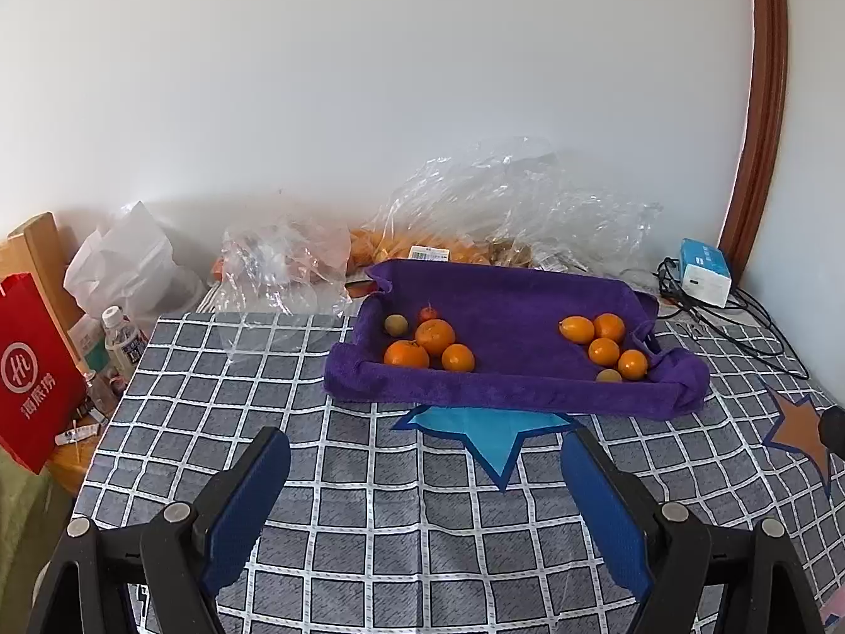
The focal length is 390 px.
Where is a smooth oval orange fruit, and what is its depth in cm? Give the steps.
Location: (405, 352)
Opposite edges: (385, 351), (428, 355)
Apparent size = sqrt((428 - 385)^2 + (355 - 351)^2) = 43 px
Actual size: about 4.0 cm
Depth = focal length * actual size / apparent size = 390 * 4.0 / 43 = 36.3 cm
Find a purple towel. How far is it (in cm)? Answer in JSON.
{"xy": [507, 315], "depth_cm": 46.9}
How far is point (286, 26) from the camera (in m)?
0.418
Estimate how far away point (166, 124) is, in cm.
48.3
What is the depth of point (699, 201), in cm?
58.9
